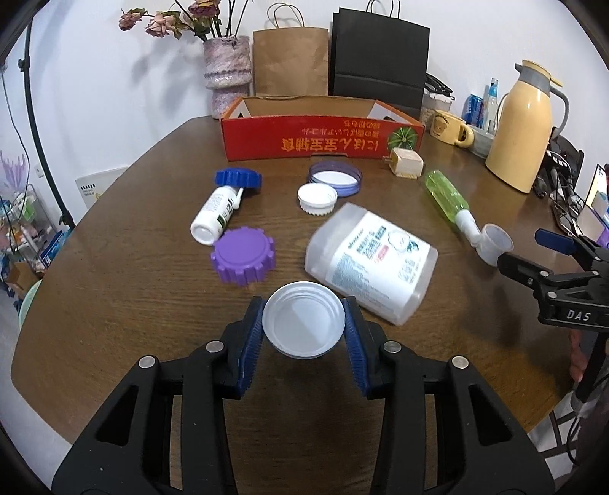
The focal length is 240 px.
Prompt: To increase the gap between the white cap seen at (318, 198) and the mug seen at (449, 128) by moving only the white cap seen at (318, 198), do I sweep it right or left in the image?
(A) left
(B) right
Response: (A)

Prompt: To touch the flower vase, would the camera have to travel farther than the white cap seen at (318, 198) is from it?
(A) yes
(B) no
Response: (A)

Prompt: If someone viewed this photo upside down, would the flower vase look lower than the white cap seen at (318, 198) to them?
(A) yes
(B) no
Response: (A)

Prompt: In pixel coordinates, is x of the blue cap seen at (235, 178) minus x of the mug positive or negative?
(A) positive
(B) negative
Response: (B)

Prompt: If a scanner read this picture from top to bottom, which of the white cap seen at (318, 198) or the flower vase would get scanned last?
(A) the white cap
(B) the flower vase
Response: (A)

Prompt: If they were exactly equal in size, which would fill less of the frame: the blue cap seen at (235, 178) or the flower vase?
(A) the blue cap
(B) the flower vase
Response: (B)

